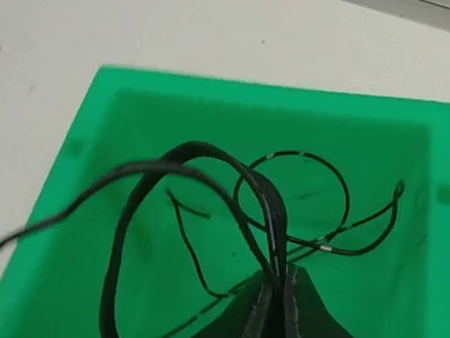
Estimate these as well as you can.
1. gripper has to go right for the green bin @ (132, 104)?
no
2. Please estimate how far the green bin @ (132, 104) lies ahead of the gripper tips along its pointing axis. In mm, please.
around 60 mm
